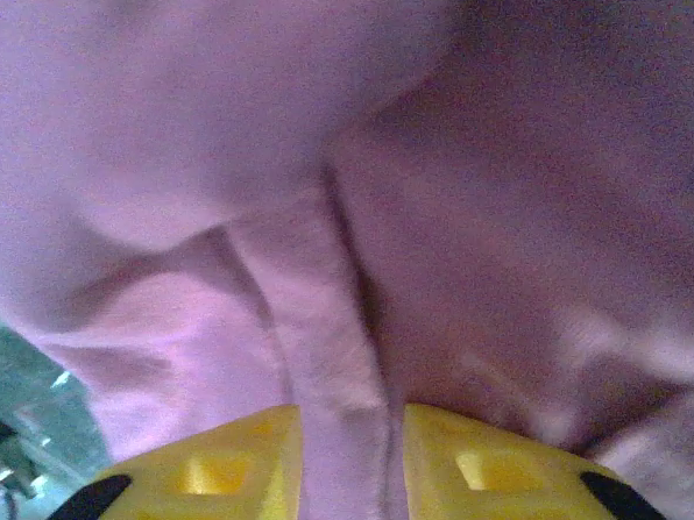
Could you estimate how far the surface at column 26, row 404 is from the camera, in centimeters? roughly 23.7 centimeters
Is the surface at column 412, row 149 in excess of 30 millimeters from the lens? yes
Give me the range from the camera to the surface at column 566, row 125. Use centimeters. roughly 6.3 centimeters
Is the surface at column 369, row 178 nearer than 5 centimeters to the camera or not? no
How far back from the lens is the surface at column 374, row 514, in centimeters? roughly 11.3 centimeters
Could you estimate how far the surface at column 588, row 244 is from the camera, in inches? roughly 2.6 inches
